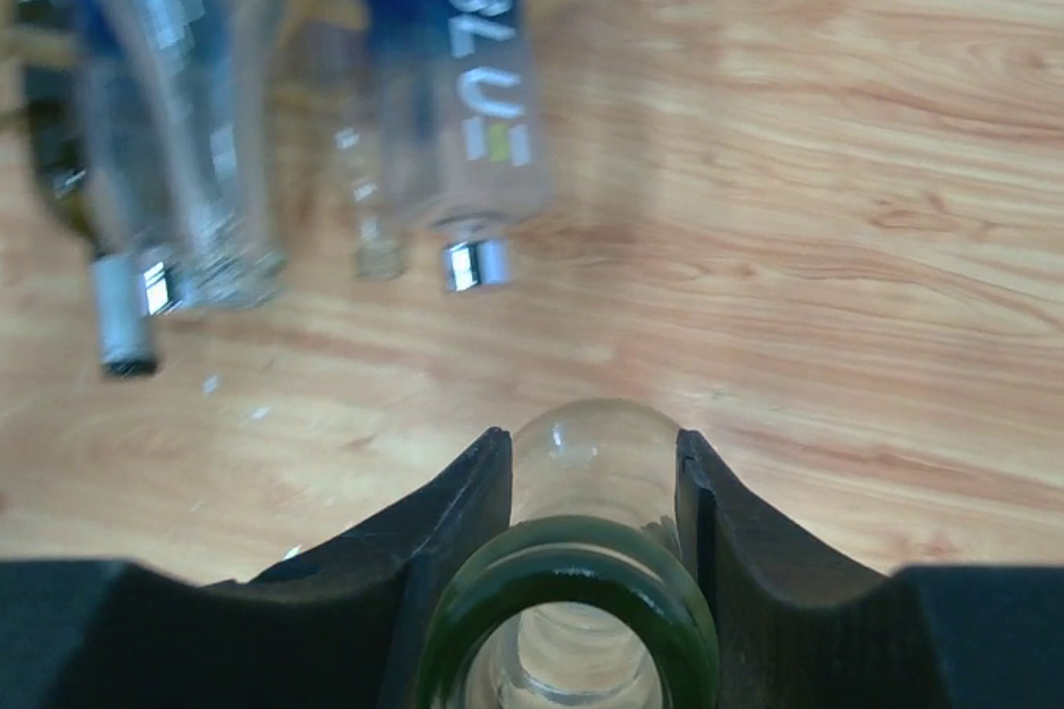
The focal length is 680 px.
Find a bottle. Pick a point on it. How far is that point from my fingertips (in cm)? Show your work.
Where the fingertips would meet: pixel (596, 445), depth ~ 14.9 cm
Bottle: pixel (450, 52), depth ~ 30.5 cm
Forward = object depth - fingertip depth = 30.5 - 14.9 = 15.6 cm
Right of the fingertips ~ -7.2 cm
Down from the fingertips ~ -15.6 cm
Distance = sqrt(forward**2 + right**2 + down**2) = sqrt(15.6**2 + (-7.2)**2 + (-15.6)**2) = 23.2 cm
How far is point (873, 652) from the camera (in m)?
0.04
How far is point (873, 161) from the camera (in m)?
0.47
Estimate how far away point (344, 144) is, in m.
0.47
